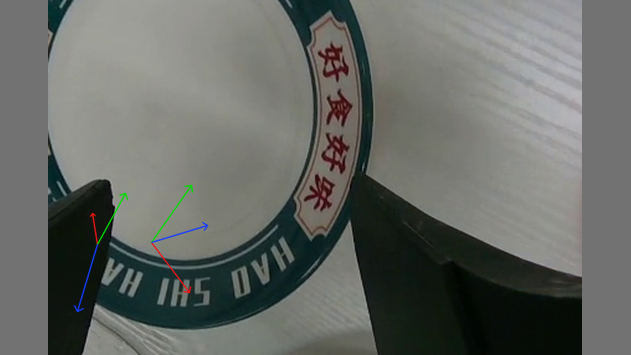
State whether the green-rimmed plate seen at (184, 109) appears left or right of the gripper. left
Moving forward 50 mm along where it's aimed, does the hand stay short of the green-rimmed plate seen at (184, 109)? yes
